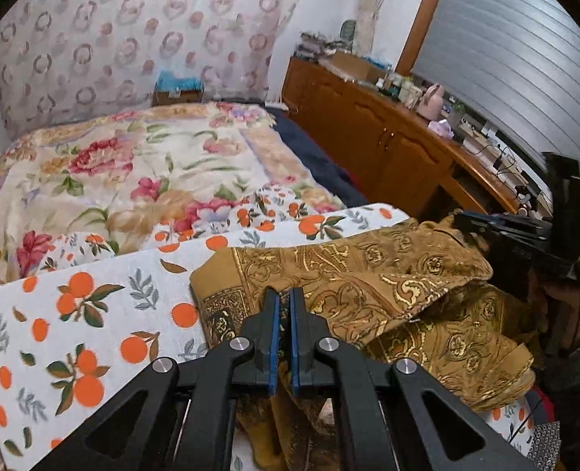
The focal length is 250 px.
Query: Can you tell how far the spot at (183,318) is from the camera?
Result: Roughly 0.163 meters.
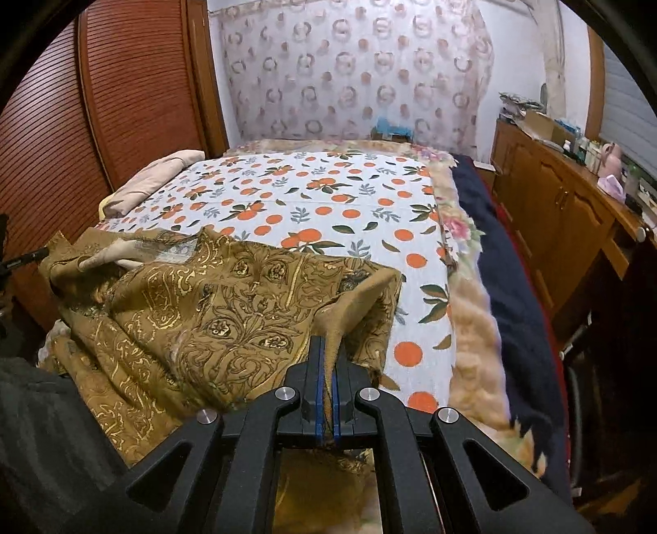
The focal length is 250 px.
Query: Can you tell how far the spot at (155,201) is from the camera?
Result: Roughly 0.363 meters.
